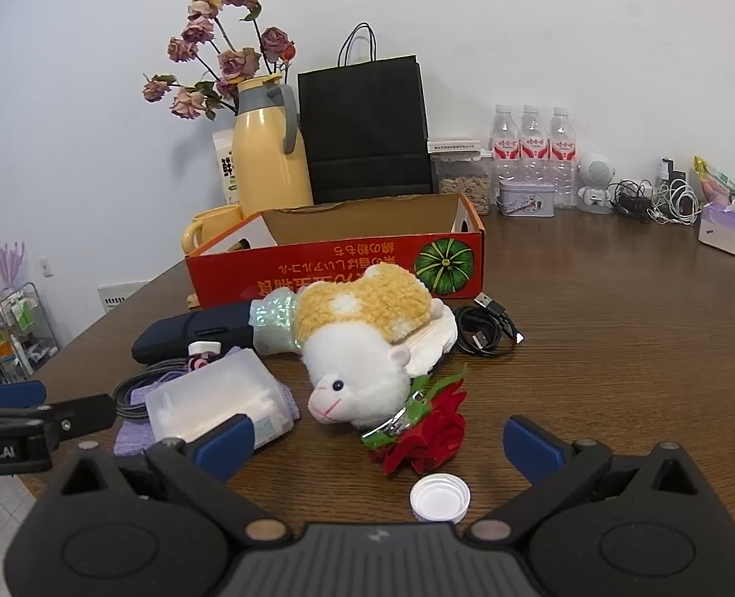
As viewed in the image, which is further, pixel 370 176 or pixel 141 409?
pixel 370 176

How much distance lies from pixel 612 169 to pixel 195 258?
79.5cm

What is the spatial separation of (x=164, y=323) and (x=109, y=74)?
108.3cm

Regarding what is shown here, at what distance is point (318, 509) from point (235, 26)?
1034 millimetres

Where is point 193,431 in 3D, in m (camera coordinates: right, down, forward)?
(-0.101, 0.074, 0.194)

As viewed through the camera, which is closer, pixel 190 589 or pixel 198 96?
pixel 190 589

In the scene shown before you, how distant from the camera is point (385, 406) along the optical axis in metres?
0.207

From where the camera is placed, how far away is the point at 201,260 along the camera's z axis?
40.4 centimetres

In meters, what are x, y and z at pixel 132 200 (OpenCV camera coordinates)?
(-0.745, -0.323, 1.023)

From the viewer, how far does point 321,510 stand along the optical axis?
18.0cm

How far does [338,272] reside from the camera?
390mm

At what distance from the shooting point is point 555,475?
2.69 inches

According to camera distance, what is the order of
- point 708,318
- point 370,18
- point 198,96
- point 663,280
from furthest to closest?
point 370,18 → point 198,96 → point 663,280 → point 708,318

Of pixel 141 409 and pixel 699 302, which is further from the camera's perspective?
pixel 699 302

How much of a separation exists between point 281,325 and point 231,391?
0.084 meters

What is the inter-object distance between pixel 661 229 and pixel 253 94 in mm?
807

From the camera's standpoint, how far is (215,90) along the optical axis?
740 mm

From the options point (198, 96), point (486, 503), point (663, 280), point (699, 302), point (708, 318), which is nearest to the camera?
point (486, 503)

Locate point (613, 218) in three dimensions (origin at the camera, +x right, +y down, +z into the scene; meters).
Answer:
(0.499, -0.174, 0.654)

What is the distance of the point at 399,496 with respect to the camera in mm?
184

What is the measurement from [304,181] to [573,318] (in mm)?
530

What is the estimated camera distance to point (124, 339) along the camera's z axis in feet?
1.334

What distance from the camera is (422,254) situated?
368 millimetres
